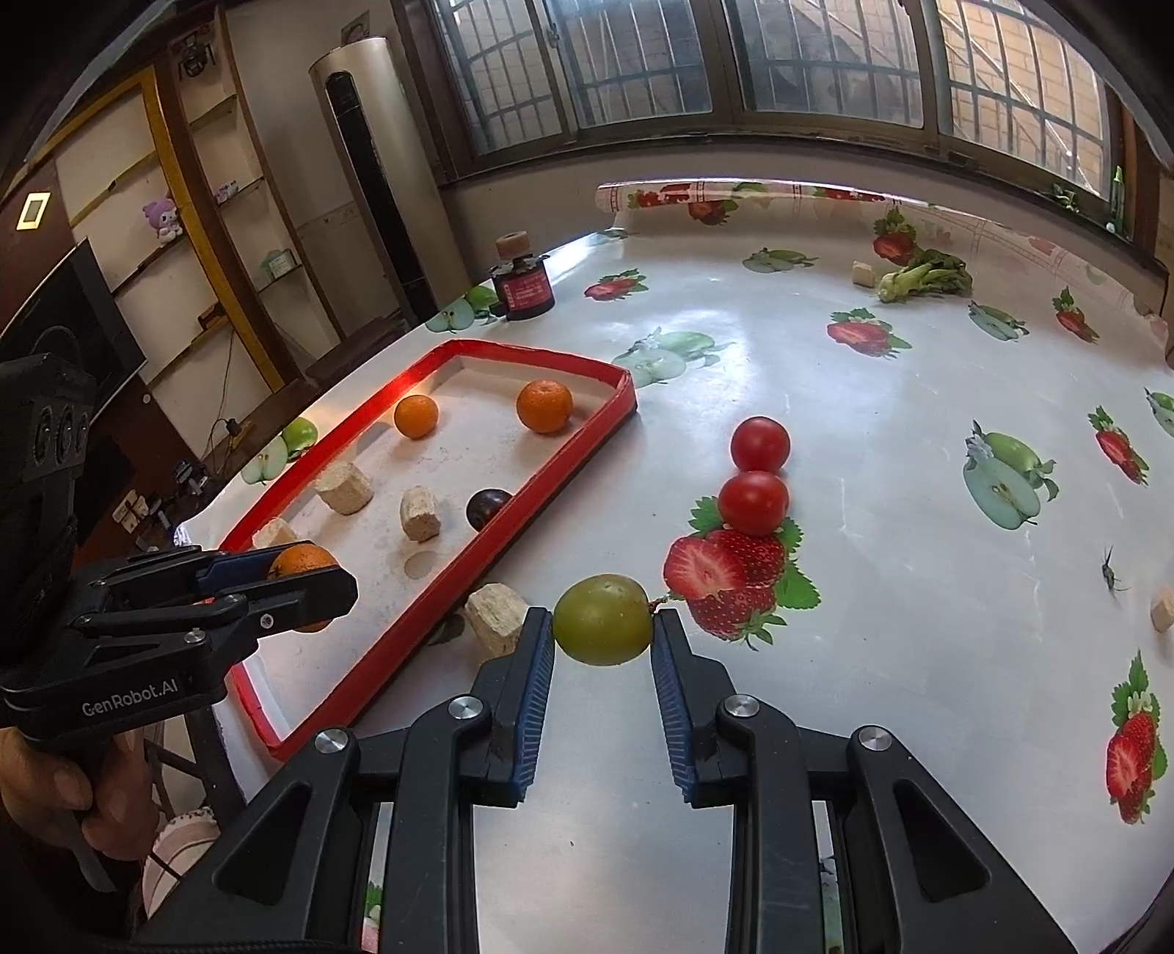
**Question:** If you edit the photo so the leafy green vegetable located at (925, 279) and the green fruit located at (602, 618) trade places, would the green fruit located at (602, 618) then be on the right or left of the leafy green vegetable located at (925, 279)?
Options: left | right
**Answer:** right

**Question:** Which direction, right or left, in the image should the leafy green vegetable located at (925, 279) be carried to place it onto the green fruit located at (602, 618)?
Options: left | right
**Answer:** left

